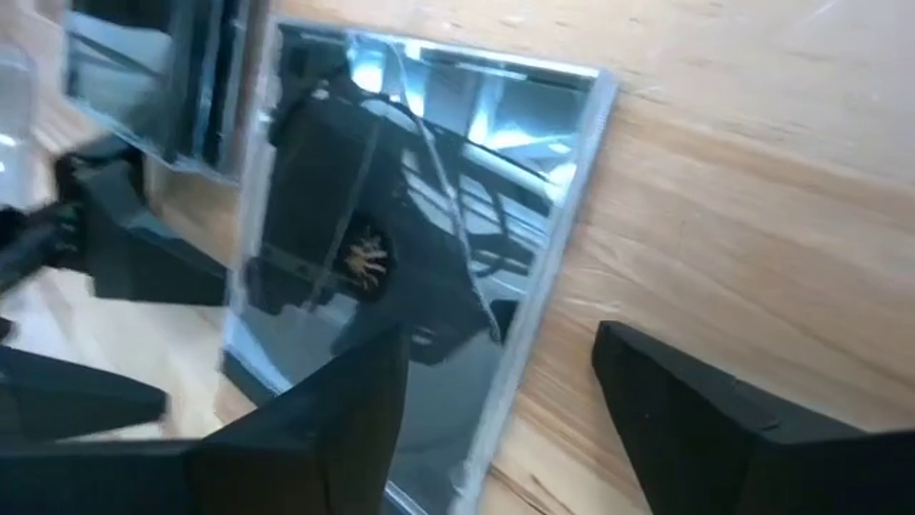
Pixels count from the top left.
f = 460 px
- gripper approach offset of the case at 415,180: 0.037 meters
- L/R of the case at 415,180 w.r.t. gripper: left
